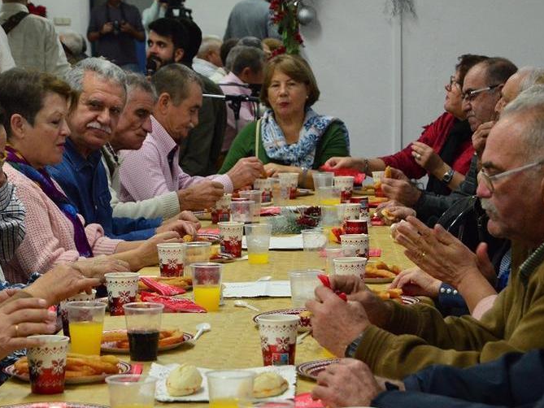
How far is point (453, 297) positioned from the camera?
3.60 meters

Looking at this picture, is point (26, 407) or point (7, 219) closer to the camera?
point (26, 407)

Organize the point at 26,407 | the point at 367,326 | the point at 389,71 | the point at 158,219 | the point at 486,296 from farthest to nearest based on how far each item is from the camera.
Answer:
the point at 389,71
the point at 158,219
the point at 486,296
the point at 367,326
the point at 26,407

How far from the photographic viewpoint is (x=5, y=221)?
367 centimetres

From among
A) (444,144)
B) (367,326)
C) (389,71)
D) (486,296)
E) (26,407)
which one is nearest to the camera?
(26,407)

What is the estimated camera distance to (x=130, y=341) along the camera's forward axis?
8.52 ft

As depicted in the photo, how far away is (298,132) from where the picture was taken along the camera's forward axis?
7006 mm

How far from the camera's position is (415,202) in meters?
5.71

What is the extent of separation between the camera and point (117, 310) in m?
3.19

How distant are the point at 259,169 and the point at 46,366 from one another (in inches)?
148

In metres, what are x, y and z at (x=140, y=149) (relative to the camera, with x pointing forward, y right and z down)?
(5.87, -0.66, -0.27)

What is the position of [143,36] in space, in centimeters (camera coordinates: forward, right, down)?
(1403, -153, -200)

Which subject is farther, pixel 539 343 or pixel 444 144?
pixel 444 144

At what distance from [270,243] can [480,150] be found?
37.8 inches

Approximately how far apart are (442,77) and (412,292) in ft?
16.4

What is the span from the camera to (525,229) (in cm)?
282

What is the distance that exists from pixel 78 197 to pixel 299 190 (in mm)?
1803

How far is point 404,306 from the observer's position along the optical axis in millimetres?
2978

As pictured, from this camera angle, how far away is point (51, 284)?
9.83 feet

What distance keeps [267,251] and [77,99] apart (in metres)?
1.25

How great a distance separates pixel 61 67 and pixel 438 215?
3.21 m

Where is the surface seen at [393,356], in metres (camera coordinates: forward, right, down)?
(2.53, 0.26, 0.32)

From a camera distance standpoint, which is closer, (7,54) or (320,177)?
(320,177)
